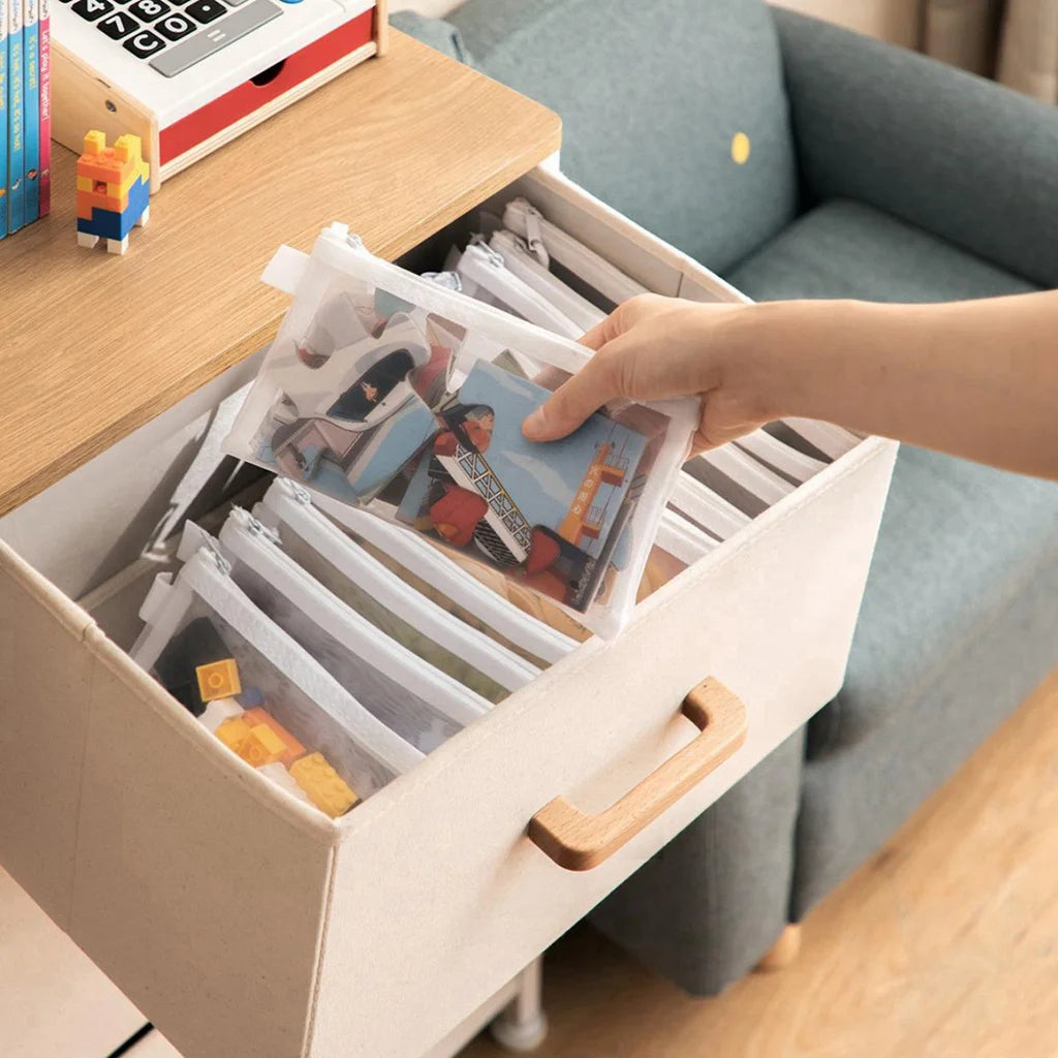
Input: Which would the camera see as farther away: the colorful toy building block figure seen at x=112, y=190 or the sofa seat cushion seen at x=867, y=262?
Output: sofa seat cushion
Input: How long is the blue lego brick seen at x=118, y=219, measured along its longest visible side, in metres? Just the number.
Output: 0.04
Input: Find the true width of the colorful toy building block figure seen at x=112, y=190. Answer in metres. Just the number.
Output: 0.04
Input: how long is the thing, the colorful toy building block figure seen at x=112, y=190
Answer in metres. Just the number.
Output: 0.06
Input: how far is the colorful toy building block figure seen at x=112, y=190 from the sofa seat cushion seen at x=867, y=262 in real life
Answer in metres. Just the number.
Output: 0.98
